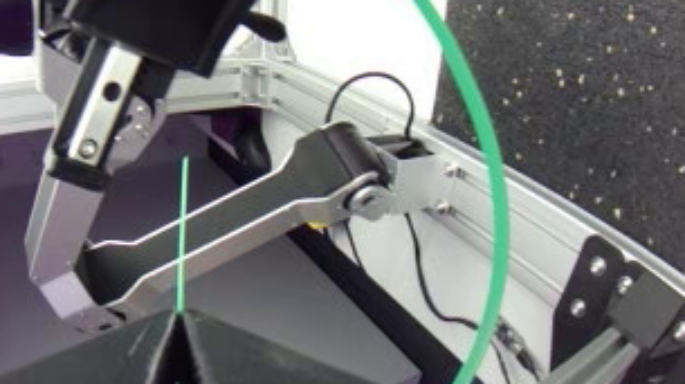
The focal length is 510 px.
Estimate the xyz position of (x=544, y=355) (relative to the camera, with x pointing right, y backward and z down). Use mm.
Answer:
(208, -459, 155)

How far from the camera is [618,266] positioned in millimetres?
346

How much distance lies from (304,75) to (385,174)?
0.292 metres

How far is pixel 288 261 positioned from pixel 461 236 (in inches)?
58.74

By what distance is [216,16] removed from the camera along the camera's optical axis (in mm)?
136

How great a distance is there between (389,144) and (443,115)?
0.068 meters

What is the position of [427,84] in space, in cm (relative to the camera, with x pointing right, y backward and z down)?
(9.8, -55.2, -11.6)

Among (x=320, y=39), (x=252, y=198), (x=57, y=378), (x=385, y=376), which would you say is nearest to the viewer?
(x=57, y=378)

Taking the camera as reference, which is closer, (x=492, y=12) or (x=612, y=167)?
(x=612, y=167)

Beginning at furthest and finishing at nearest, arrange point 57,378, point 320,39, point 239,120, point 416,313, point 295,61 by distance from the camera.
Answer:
point 239,120
point 295,61
point 320,39
point 416,313
point 57,378

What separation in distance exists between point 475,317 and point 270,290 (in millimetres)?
1323

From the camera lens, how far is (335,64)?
0.693 metres

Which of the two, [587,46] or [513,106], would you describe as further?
[513,106]

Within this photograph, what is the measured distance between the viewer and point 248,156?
0.911 metres

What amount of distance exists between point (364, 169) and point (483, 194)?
0.390 feet

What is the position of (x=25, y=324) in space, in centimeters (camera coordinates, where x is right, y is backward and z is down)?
(-99.3, -137.5, 44.5)

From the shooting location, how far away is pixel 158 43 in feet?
0.448

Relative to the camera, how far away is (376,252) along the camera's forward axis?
2.236ft

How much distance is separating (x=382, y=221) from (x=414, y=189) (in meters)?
0.170

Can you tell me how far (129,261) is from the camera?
0.398 m

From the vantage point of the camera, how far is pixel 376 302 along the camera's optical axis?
1766 mm

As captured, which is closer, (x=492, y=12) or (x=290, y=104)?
(x=492, y=12)

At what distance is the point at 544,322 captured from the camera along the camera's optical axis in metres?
0.458
